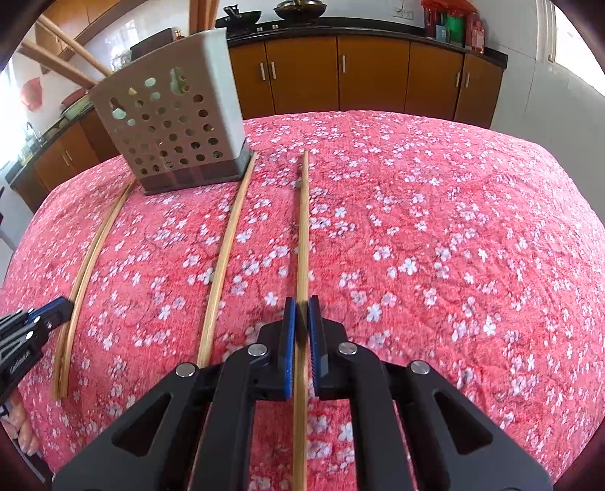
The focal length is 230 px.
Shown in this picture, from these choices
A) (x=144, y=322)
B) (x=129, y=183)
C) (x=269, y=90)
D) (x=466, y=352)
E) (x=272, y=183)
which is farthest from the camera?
(x=269, y=90)

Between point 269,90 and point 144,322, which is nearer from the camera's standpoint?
point 144,322

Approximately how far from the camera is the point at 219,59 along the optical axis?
0.425 feet

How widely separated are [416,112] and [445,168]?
1.369 meters

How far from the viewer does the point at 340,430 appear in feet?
0.288

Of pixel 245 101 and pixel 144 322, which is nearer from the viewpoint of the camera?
pixel 144 322

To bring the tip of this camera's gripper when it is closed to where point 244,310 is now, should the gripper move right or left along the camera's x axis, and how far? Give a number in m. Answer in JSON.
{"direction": "left", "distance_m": 0.035}

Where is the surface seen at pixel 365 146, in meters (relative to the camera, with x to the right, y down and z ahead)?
(0.071, -0.110, 0.235)

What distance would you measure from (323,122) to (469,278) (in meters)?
0.254

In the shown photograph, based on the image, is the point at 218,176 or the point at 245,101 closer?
the point at 218,176

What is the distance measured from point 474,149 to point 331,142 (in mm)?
207

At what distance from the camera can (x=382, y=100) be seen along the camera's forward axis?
3.769ft

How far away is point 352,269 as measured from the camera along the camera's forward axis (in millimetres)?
144

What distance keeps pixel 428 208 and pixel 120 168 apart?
0.424 meters

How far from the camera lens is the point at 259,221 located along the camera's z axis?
0.575 ft

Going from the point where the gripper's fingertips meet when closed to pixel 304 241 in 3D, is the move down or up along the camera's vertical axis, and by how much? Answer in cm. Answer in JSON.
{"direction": "up", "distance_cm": 3.9}

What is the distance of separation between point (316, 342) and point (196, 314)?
0.297ft

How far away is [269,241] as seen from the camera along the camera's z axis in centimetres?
16.3

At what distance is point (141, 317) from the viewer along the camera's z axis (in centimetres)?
13.0

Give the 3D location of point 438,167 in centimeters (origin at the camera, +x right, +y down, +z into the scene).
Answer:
(14.4, -8.2, 20.7)

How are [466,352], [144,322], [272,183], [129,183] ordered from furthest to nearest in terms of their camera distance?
1. [129,183]
2. [272,183]
3. [144,322]
4. [466,352]

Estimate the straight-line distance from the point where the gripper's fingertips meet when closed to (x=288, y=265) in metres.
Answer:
0.033

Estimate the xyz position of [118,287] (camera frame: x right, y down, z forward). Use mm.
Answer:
(-150, 35, 146)

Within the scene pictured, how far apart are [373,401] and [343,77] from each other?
1418 mm

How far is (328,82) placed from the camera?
107.5 centimetres

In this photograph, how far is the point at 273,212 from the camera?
0.180 m

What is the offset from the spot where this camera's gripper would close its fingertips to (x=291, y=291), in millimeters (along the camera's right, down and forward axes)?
(-7, -9, 9)
